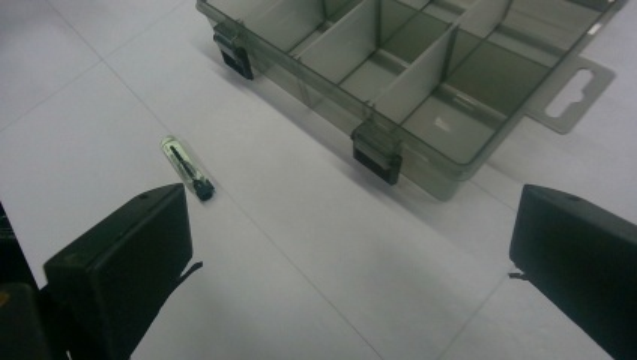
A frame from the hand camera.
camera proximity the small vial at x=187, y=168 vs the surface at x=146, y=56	the small vial at x=187, y=168
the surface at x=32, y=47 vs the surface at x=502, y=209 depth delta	11.9 centimetres
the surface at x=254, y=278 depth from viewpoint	16.1 centimetres
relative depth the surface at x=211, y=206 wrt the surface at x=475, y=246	3.1 centimetres
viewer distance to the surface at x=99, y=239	6.3 centimetres
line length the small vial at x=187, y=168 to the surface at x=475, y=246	15.8 centimetres
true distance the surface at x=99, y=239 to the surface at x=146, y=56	23.1 centimetres
